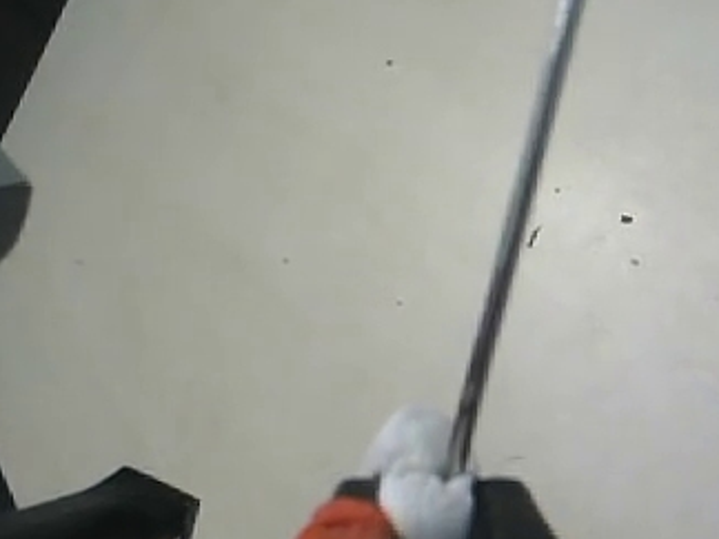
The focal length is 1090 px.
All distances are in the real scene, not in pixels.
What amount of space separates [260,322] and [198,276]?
0.072m

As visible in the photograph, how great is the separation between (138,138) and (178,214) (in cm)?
8.9

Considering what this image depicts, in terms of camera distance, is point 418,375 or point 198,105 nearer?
point 418,375

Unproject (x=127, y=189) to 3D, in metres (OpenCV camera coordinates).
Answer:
(-0.140, -0.048, 0.674)

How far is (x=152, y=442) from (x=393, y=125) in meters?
0.208

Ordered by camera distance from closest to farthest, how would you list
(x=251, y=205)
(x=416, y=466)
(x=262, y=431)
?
(x=416, y=466), (x=262, y=431), (x=251, y=205)

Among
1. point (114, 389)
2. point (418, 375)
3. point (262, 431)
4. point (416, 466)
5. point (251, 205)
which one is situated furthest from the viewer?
point (114, 389)

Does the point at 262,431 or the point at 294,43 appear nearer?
the point at 262,431

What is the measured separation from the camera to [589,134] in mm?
394

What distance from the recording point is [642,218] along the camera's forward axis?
0.365 metres

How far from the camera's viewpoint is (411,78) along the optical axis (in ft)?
1.597

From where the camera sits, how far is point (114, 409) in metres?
0.605

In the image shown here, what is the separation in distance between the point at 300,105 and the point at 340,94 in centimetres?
3.2

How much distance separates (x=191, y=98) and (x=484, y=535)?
0.567 m

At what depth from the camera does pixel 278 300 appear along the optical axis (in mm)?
516

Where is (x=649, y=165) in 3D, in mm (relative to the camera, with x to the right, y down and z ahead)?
(99, -36, 369)

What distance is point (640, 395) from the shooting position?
345mm

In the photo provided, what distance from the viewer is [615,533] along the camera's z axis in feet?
1.108

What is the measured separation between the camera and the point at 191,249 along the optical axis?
0.592 metres

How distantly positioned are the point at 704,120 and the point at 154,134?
15.45 inches

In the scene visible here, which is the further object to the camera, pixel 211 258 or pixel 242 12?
pixel 242 12

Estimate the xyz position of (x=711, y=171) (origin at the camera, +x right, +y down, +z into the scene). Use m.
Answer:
(0.114, -0.032, 0.349)

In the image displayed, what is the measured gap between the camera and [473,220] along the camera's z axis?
16.86 inches
